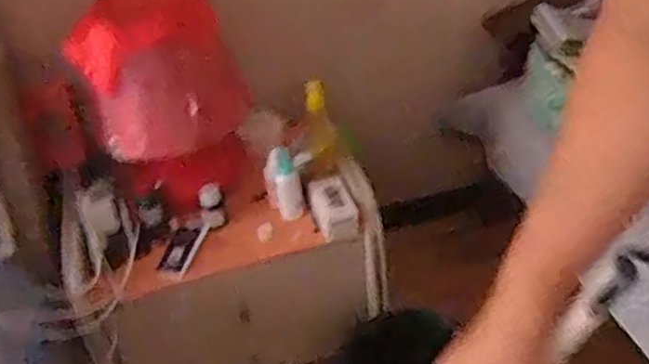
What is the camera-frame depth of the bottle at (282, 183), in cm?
114.3
